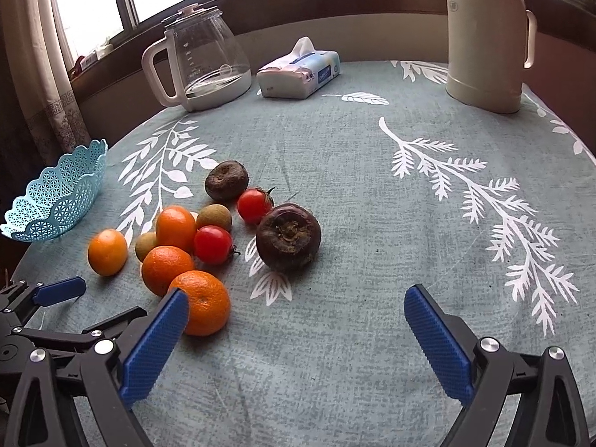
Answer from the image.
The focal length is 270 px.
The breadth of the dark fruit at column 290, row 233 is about 0.04 m.
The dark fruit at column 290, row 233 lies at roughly 0.17 m from the camera.
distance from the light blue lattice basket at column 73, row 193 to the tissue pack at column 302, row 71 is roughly 0.36 m
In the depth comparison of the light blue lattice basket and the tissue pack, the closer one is the light blue lattice basket.
